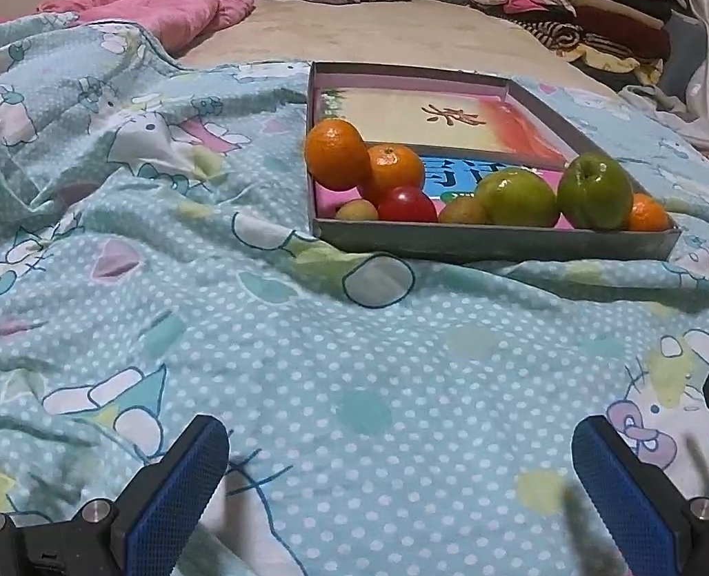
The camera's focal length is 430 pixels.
What's farther from the viewpoint: the surface at (196, 365) or the surface at (210, 293)?
(A) the surface at (210, 293) (B) the surface at (196, 365)
=> (A)
What's farther from the viewpoint: the surface at (110, 101) or the surface at (553, 432)?
(A) the surface at (553, 432) (B) the surface at (110, 101)
=> (B)
What's farther from the viewpoint: the surface at (420, 27) or the surface at (573, 197)?
(A) the surface at (573, 197) (B) the surface at (420, 27)
=> (B)
Quick check: how far is the surface at (553, 432) from the surface at (196, 365)?
(A) 44.1 centimetres (B) 13.6 centimetres (C) 24.5 centimetres
=> (B)
